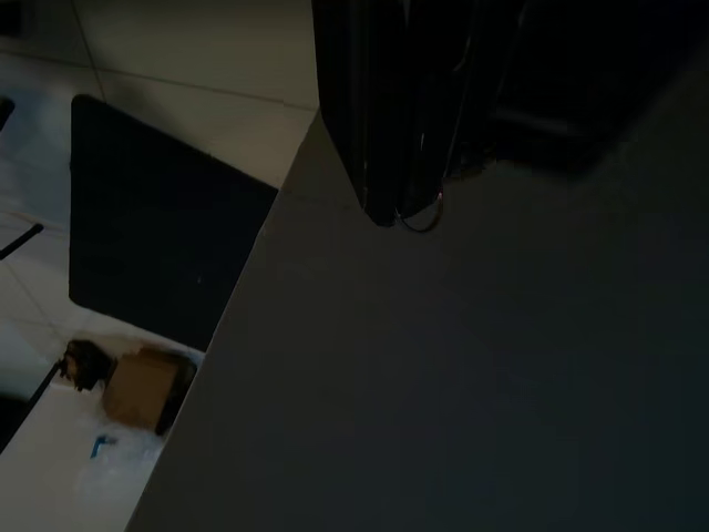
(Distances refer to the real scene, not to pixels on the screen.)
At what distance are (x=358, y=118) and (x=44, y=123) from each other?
116.8 cm

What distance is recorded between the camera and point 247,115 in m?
0.883

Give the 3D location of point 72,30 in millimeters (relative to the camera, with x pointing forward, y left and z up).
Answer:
(836, 525, 449)

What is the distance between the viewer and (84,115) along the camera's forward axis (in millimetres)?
945

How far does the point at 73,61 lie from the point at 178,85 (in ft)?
0.702

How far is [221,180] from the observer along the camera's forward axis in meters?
1.002

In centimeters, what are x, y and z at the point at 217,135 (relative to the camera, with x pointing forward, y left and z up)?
(92.3, 27.9, 27.8)

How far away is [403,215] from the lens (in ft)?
0.309

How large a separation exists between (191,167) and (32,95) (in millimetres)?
347

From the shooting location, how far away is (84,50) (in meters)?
0.853

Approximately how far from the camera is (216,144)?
3.079ft

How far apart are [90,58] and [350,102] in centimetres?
101.5

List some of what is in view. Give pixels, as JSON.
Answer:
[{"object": "cardboard box", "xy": [143, 388]}]

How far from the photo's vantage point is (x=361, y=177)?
0.273 feet

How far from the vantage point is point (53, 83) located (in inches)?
35.78
